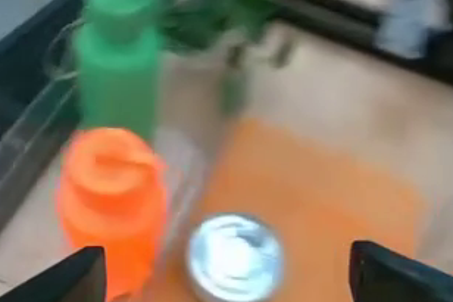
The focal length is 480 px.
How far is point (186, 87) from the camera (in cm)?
55.7
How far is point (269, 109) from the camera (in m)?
0.553
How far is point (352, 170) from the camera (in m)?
0.519
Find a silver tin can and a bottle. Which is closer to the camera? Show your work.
Silver tin can: pixel (234, 246), depth ≈ 42.2 cm
Bottle: pixel (116, 37), depth ≈ 37.5 cm
Depths: 37.5 < 42.2
Closer to the camera: bottle
